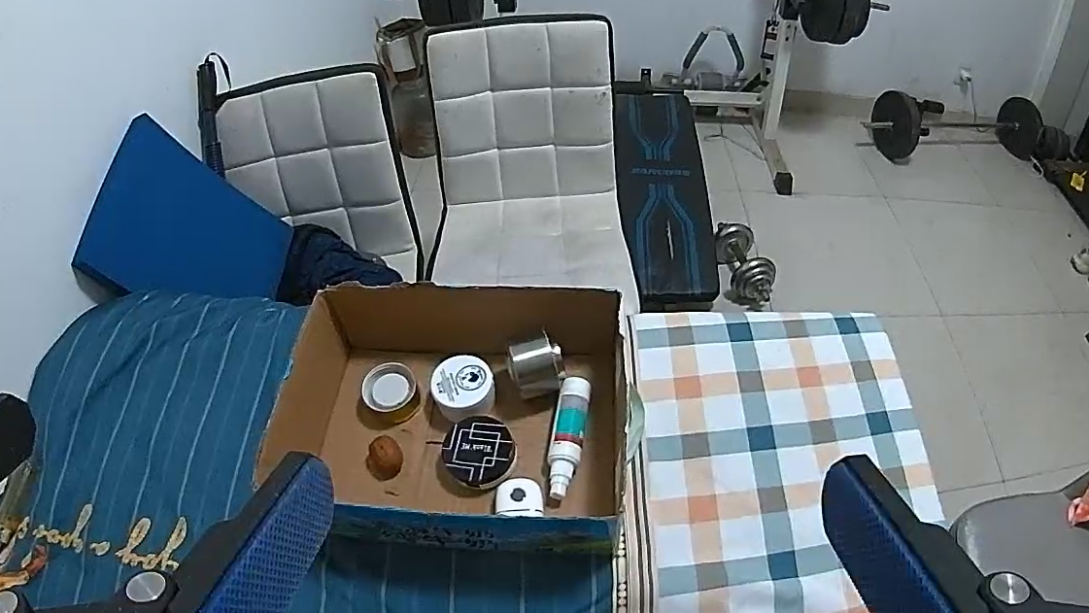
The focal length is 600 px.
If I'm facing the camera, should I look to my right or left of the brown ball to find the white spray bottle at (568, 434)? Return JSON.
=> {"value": "left"}
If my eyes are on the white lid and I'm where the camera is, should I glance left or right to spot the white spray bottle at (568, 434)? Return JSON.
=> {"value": "right"}
